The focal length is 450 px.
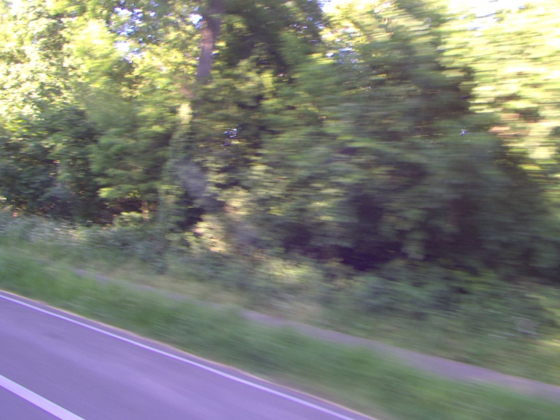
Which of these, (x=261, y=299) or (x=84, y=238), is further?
(x=84, y=238)

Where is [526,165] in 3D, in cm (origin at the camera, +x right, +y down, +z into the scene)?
(511, -89, 920)

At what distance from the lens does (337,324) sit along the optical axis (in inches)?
339

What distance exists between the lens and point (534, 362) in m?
6.99

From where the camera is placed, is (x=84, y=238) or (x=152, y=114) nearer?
(x=152, y=114)

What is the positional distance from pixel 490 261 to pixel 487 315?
1.37 meters

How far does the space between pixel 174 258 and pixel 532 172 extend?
9.67m

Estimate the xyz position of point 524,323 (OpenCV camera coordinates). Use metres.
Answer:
(4.33, 1.93, 7.70)

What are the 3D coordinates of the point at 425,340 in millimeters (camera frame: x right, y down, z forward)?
(2582, 2218, 7728)

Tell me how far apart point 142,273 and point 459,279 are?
8.37 metres

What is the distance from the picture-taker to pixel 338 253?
10916 millimetres

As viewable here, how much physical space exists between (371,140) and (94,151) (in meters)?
11.8

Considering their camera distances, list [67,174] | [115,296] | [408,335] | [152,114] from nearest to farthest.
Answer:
1. [115,296]
2. [408,335]
3. [152,114]
4. [67,174]

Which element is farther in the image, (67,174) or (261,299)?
(67,174)

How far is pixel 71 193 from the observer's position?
16953 mm

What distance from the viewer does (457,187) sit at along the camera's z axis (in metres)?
7.40

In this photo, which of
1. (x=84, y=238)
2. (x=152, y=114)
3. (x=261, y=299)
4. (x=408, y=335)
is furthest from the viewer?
(x=84, y=238)

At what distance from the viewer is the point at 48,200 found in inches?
697

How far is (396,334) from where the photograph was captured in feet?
26.9

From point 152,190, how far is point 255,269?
5155 mm

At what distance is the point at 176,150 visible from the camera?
45.8 ft

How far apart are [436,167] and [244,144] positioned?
27.3ft

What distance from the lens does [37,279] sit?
8520mm
